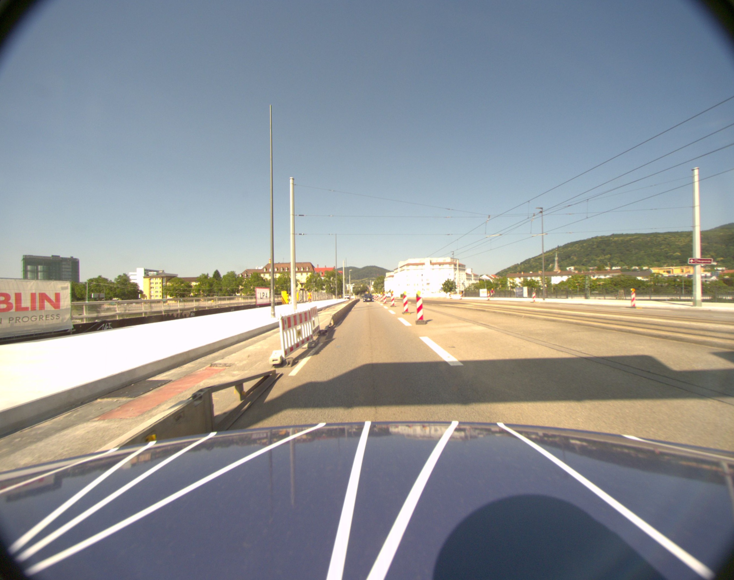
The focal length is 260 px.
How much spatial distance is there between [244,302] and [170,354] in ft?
54.1

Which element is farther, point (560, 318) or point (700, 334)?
point (560, 318)

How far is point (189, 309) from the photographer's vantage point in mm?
15400

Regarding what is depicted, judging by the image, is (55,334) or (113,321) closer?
(55,334)

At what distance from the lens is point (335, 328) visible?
37.9 feet

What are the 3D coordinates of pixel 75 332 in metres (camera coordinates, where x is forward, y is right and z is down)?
(9.35, -10.64, 1.43)

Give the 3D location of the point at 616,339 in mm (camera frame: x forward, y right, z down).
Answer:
(7112, 6836, 1296)

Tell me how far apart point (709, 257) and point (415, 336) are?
23.9m

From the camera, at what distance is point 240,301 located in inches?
843

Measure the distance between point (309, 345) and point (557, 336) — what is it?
759 centimetres

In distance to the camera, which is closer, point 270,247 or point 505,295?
point 270,247

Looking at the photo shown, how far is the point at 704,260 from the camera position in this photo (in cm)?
1811

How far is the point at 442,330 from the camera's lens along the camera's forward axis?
10.2 meters

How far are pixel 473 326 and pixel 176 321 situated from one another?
15295 millimetres

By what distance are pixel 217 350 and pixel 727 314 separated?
26560mm

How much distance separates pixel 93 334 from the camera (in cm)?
998

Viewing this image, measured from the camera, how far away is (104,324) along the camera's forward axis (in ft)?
34.0

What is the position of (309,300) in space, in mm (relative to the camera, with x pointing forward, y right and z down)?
(35459, -8122, 1089)

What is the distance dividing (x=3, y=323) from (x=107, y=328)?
3024 mm

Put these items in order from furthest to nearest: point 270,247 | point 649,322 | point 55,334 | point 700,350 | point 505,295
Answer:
point 505,295, point 270,247, point 649,322, point 55,334, point 700,350

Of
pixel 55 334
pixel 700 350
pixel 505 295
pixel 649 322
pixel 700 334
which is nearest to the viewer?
pixel 700 350

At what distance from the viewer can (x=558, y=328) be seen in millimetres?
9385

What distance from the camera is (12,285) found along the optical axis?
25.2 feet
